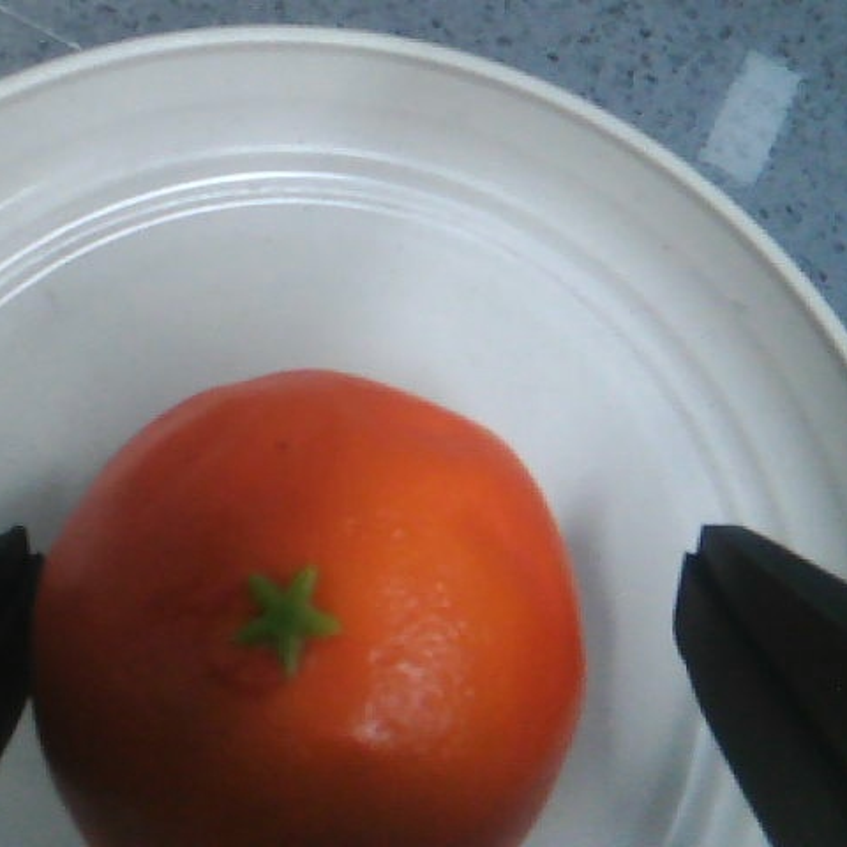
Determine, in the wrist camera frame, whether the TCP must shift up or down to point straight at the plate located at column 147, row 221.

up

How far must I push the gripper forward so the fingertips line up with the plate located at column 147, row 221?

5.5cm

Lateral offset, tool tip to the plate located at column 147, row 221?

left: 3.6cm

